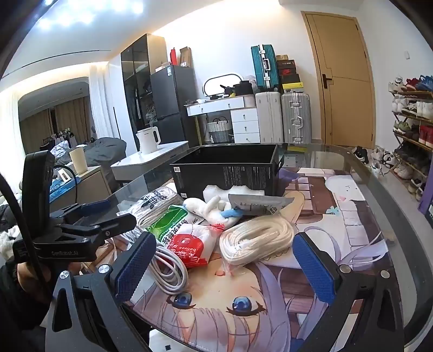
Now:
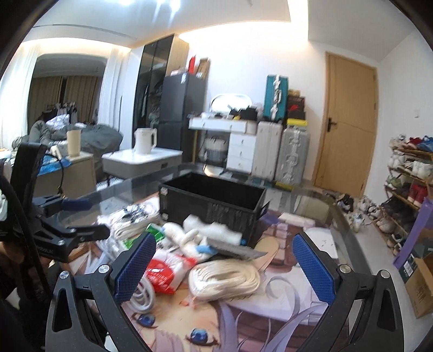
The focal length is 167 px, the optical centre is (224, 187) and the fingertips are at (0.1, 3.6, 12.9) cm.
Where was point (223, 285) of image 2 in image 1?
[256, 243]
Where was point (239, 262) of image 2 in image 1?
[267, 217]
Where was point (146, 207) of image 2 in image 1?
[163, 191]
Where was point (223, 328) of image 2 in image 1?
[266, 291]
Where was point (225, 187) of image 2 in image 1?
[236, 151]
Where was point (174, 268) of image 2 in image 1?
[202, 238]
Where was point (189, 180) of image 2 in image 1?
[199, 155]
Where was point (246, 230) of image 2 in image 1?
[267, 185]
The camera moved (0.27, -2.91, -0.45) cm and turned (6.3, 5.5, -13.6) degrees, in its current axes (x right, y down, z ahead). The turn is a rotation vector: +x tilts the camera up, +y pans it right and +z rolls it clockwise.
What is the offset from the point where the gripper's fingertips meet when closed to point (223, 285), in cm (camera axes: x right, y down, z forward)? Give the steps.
In image 1: (256, 243)
Lens distortion: too large to triangulate
Depth ≈ 16.2 cm
Right of the camera ≈ -0.1 cm
Down from the camera ≈ 10.8 cm
From the fingertips = (right, down, depth) − fingertips = (-0.1, 10.8, 16.2) − (0.1, 3.6, 12.9) = (-0.2, 7.2, 3.3) cm
Between the fingers? no
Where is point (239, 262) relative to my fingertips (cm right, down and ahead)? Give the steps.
In image 1: (267, 217)
Lens distortion: too large to triangulate
Depth ≈ 20.0 cm
Right of the camera ≈ 1.9 cm
Down from the camera ≈ 9.6 cm
From the fingertips = (right, down, depth) − fingertips = (1.9, 9.6, 20.0) − (0.1, 3.6, 12.9) = (1.8, 6.0, 7.1) cm
Between the fingers? no
